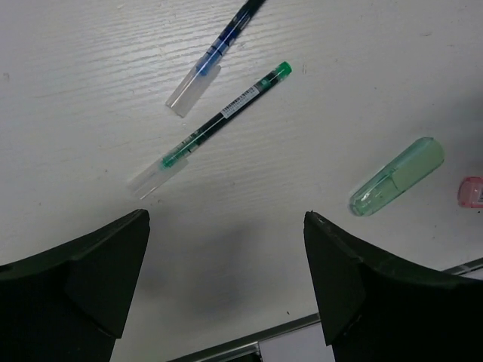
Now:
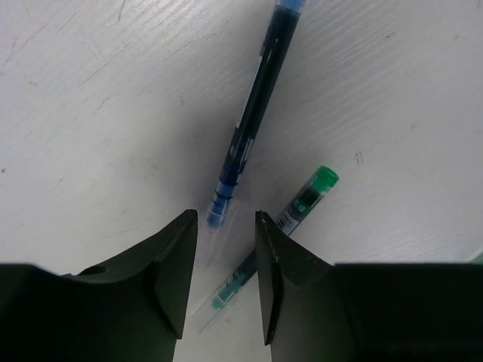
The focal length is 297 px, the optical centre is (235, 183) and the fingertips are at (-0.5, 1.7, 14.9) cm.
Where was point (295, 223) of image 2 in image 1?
[257, 92]
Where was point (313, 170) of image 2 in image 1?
[278, 64]
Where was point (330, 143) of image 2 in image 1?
[291, 49]
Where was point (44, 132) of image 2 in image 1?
out of view
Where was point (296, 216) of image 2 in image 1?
[259, 87]
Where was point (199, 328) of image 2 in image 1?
[135, 196]
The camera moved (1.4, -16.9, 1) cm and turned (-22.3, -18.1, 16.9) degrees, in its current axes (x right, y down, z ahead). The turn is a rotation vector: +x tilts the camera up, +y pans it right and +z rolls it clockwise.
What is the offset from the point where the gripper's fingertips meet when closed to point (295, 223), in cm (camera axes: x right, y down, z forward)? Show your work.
In image 1: (257, 92)
Lens distortion: small
With the camera's turn undone = (257, 92) rotated by (22.3, 18.1, -16.9) degrees = (316, -93)
Disparity in y = -93 - 223 = -316 px
Pixels from centre = -93 - 183 = -276 px
Depth = (focal length * move down - pixels from centre * move ahead) / disparity = (297 * (-16.9) - (-276) * 1) / (-316) = (-5019.3 - (-276)) / (-316) = -4743.3 / (-316) = 15.0 cm
Right of the camera = (x - centre x) * depth / focal length = (295 - 235) * 15.0 / 297 = 3.0 cm
Down from the camera = (y - centre y) * depth / focal length = (223 - 183) * 15.0 / 297 = 2.0 cm
From the fingertips = (right, down, depth) - fingertips = (3.0, 2.0, 15.0) - (-0.5, 1.7, 14.9) = (3.5, 0.3, 0.1) cm
Between the fingers? maybe
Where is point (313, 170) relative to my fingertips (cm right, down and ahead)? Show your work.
In image 1: (278, 64)
Lens distortion: small
With the camera's turn undone = (278, 64) rotated by (22.3, 18.1, -16.9) degrees = (337, -157)
Disparity in y = -157 - 170 = -327 px
Pixels from centre = -157 - 183 = -340 px
Depth = (focal length * move down - pixels from centre * move ahead) / disparity = (297 * (-16.9) - (-340) * 1) / (-327) = (-5019.3 - (-340)) / (-327) = -4679.3 / (-327) = 14.3 cm
Right of the camera = (x - centre x) * depth / focal length = (313 - 235) * 14.3 / 297 = 3.8 cm
Down from the camera = (y - centre y) * depth / focal length = (170 - 183) * 14.3 / 297 = -0.6 cm
From the fingertips = (right, down, depth) - fingertips = (3.8, -0.6, 14.3) - (-0.5, 1.7, 14.9) = (4.3, -2.3, -0.6) cm
Between the fingers? no
